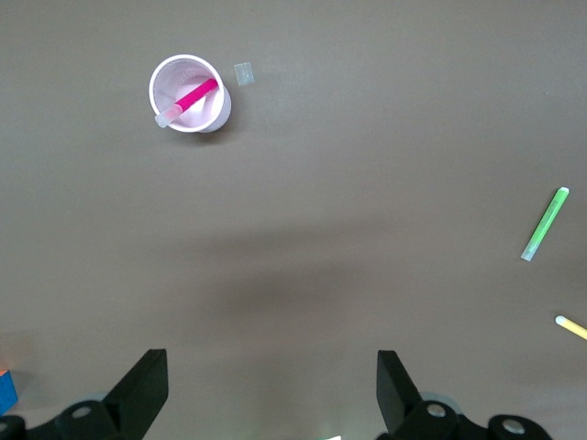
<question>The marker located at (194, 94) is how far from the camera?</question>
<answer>~46.7 cm</answer>
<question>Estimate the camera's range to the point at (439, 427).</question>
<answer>~9.7 cm</answer>
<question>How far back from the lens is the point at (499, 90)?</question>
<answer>~53.8 cm</answer>
